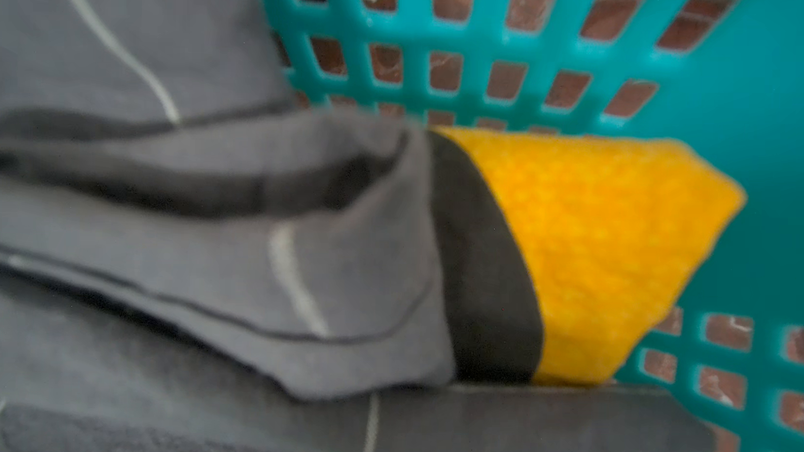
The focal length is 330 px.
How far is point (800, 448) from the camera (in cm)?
6.9
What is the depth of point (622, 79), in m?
0.082
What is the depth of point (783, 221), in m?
0.066
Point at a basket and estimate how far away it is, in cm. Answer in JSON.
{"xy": [735, 60], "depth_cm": 6.6}
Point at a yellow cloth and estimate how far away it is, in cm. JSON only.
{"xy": [618, 210], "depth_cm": 6.9}
